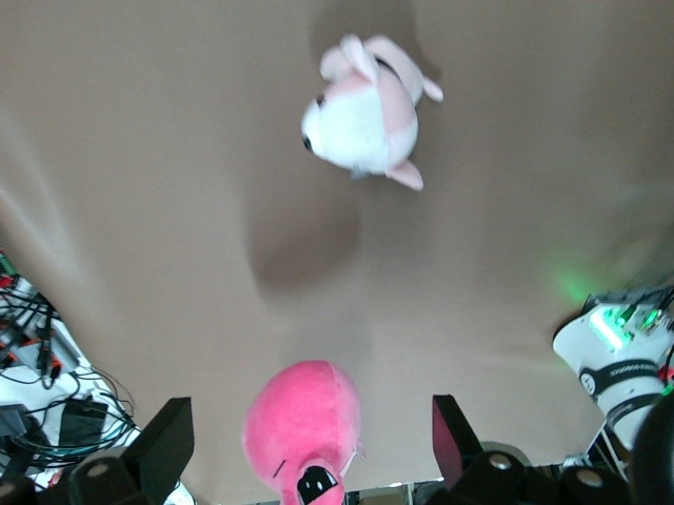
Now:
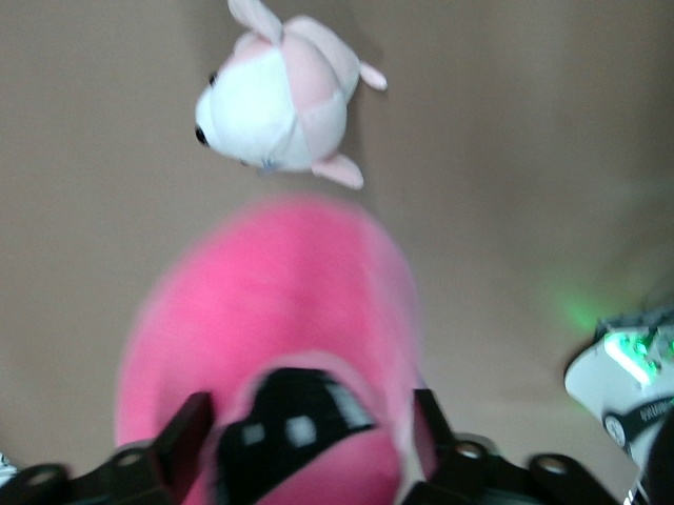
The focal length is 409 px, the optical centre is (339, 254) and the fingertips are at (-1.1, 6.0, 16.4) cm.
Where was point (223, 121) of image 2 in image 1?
[329, 138]
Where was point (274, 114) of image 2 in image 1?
[369, 137]
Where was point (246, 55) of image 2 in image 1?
[349, 86]
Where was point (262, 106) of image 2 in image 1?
[361, 131]
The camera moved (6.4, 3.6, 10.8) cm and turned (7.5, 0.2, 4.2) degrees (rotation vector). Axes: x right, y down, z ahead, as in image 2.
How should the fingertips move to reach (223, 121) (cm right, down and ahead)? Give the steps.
Match in image 1: (329, 138)
Lens distortion: small
Corrected for the turn = (329, 138) rotated by (-7.5, -0.2, -4.2) degrees = (322, 195)
Disparity in x = 322 - 223 = 99 px
Pixels from centre = 322 - 339 = -17 px
Depth = (focal length × move right - pixels from centre × move ahead) / disparity = (409 × 6.4 - (-17) × 10.8) / 99 = (2617.6 - (-183.6)) / 99 = 2801.2 / 99 = 28.3 cm
Right of the camera = (x - centre x) × depth / focal length = (223 - 339) × 28.3 / 409 = -8.0 cm
Down from the camera = (y - centre y) × depth / focal length = (121 - 254) × 28.3 / 409 = -9.2 cm
From the fingertips = (right, down, depth) - fingertips = (-8.0, -9.2, 28.3) - (-1.1, 6.0, 16.4) = (-6.9, -15.2, 11.9) cm
Would the fingertips close on that exact spot? no
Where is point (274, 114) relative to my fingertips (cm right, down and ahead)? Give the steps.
Match in image 1: (369, 137)
Lens distortion: small
Corrected for the turn = (369, 137) rotated by (-7.5, -0.2, -4.2) degrees = (360, 191)
Disparity in x = 360 - 274 = 86 px
Pixels from centre = 360 - 339 = 21 px
Depth = (focal length × move right - pixels from centre × move ahead) / disparity = (409 × 6.4 - 21 × 10.8) / 86 = (2617.6 - 226.8) / 86 = 2390.8 / 86 = 27.8 cm
Right of the camera = (x - centre x) × depth / focal length = (274 - 339) × 27.8 / 409 = -4.4 cm
Down from the camera = (y - centre y) × depth / focal length = (114 - 254) × 27.8 / 409 = -9.5 cm
From the fingertips = (right, down, depth) - fingertips = (-4.4, -9.5, 27.8) - (-1.1, 6.0, 16.4) = (-3.3, -15.5, 11.4) cm
Would the fingertips close on that exact spot? no
